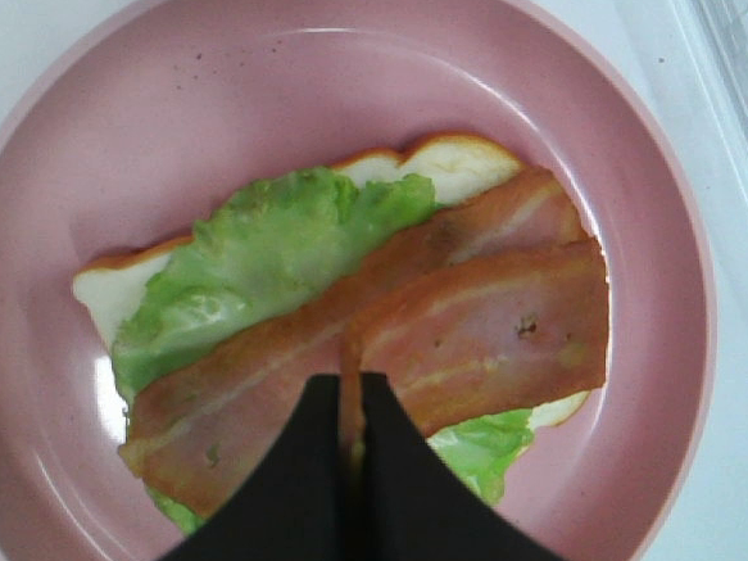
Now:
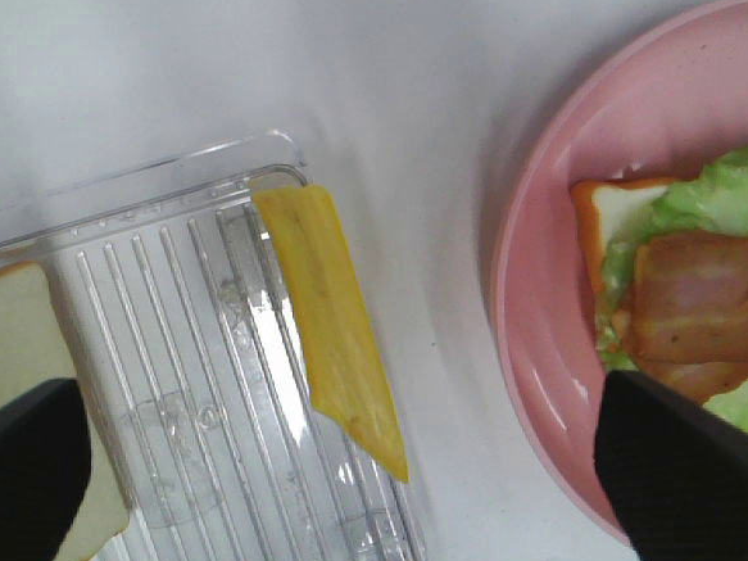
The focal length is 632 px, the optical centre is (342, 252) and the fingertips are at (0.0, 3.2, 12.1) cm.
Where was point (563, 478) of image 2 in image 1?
out of view
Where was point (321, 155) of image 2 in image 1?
out of view
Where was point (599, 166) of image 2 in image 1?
[115, 233]
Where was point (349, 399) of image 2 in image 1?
out of view
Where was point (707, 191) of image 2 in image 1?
[211, 252]
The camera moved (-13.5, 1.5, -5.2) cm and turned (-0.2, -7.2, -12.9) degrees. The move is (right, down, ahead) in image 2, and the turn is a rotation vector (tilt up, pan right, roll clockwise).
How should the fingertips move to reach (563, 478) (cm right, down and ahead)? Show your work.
In image 1: out of view, so can't triangulate
Depth by eye ≈ 22.9 cm
Right of the camera = (x − centre x) × depth ÷ focal length = (563 − 342) × 22.9 ÷ 632 = 8.0 cm
Down from the camera = (y − centre y) × depth ÷ focal length = (478 − 252) × 22.9 ÷ 632 = 8.2 cm
From the fingertips = (right, down, depth) − fingertips = (8.0, 8.2, 22.9) − (0.0, 3.2, 12.1) = (8.0, 5.0, 10.8) cm
Is that point where the fingertips would close? no
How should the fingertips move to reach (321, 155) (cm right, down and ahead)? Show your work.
In image 1: out of view, so can't triangulate
Depth by eye ≈ 24.2 cm
Right of the camera = (x − centre x) × depth ÷ focal length = (321 − 342) × 24.2 ÷ 632 = -0.8 cm
Down from the camera = (y − centre y) × depth ÷ focal length = (155 − 252) × 24.2 ÷ 632 = -3.7 cm
From the fingertips = (right, down, depth) − fingertips = (-0.8, -3.7, 24.2) − (0.0, 3.2, 12.1) = (-0.8, -6.9, 12.1) cm
Is that point where the fingertips would close? no
